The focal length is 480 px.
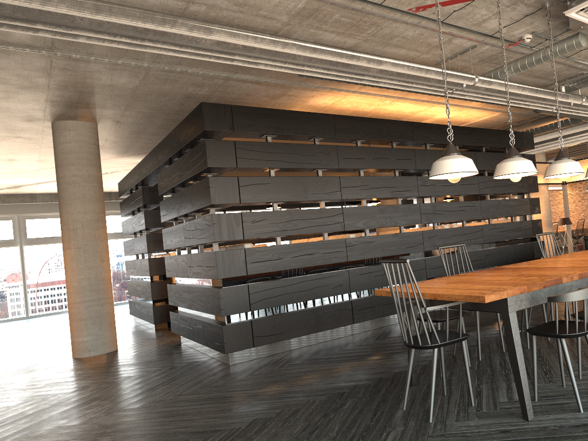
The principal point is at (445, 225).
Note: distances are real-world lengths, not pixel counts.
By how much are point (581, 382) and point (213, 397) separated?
2.94 meters

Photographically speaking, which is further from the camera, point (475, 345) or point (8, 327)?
point (8, 327)

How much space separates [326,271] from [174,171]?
232cm

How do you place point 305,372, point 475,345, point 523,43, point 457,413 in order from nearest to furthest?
point 457,413
point 305,372
point 475,345
point 523,43

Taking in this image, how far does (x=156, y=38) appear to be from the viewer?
3.31 metres

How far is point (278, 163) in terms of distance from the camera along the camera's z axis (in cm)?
540

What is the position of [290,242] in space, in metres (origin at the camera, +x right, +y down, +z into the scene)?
(-5.24, 0.58, 16.13)

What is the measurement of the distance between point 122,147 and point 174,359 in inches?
174

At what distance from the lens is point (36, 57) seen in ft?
14.1

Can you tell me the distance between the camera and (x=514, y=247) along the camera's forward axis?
7964mm

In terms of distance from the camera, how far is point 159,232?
9.64m

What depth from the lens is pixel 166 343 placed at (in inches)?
260

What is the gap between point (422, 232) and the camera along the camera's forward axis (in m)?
6.71

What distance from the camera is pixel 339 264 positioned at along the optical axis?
5.88m

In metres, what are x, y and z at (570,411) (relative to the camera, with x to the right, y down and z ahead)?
(0.77, 1.14, 2.93)

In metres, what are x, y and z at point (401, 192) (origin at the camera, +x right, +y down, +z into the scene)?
(-0.61, -0.45, 6.51)

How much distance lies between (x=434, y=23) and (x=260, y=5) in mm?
1519

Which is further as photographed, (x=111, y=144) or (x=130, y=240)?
(x=130, y=240)

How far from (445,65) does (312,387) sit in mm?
3770

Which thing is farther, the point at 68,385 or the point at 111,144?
the point at 111,144

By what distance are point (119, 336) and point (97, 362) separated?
2.10m

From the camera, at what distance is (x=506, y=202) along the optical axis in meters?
7.92

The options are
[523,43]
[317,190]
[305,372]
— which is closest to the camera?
[305,372]
